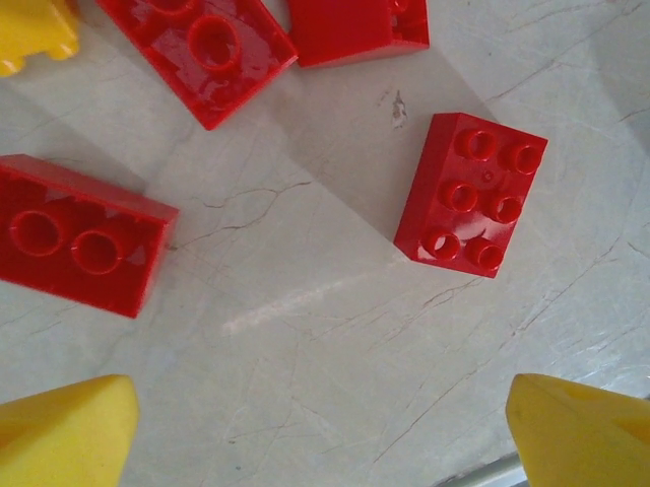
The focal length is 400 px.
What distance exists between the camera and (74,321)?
0.139 m

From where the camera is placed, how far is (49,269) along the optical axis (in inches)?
4.37

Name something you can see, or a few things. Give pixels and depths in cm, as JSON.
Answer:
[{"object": "six-stud red brick", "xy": [471, 194], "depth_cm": 12.2}]

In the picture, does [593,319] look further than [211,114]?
Yes

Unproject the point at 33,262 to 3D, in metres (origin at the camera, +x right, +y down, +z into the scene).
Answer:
(-0.080, 0.005, 0.110)

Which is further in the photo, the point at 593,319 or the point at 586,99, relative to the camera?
the point at 593,319

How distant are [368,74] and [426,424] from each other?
5.65 inches

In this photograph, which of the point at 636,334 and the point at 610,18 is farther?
the point at 636,334

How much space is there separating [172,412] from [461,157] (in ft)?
0.459

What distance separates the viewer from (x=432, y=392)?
16.8 centimetres

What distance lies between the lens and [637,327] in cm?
17.2

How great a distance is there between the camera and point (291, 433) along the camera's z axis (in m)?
0.164

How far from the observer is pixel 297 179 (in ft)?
0.442

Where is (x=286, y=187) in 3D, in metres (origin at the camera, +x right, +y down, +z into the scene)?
(-0.011, -0.019, 0.135)

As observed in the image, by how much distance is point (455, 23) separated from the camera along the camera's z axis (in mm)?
127

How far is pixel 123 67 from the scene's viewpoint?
0.118 meters
